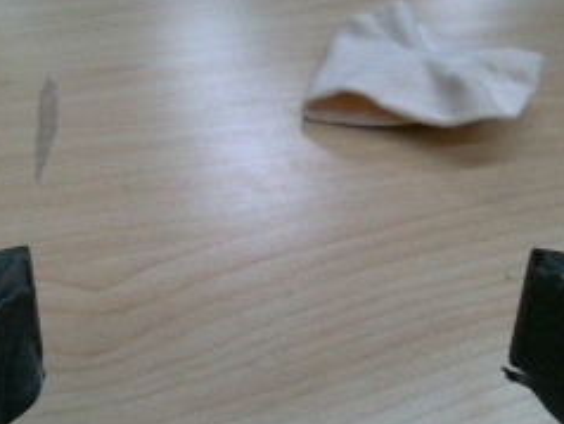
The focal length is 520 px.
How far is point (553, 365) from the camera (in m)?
0.084
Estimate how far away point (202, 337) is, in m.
0.150
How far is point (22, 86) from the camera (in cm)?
26.4
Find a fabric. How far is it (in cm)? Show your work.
Location: (399, 76)
Edge pixels: (326, 61), (542, 66)
Size in the image = sqrt((542 - 326)^2 + (66 - 61)^2) = 216 px
Physical size ≈ 9.4 cm
Depth = focal length * physical size / size in the image = 520 * 9.4 / 216 = 22.6 cm
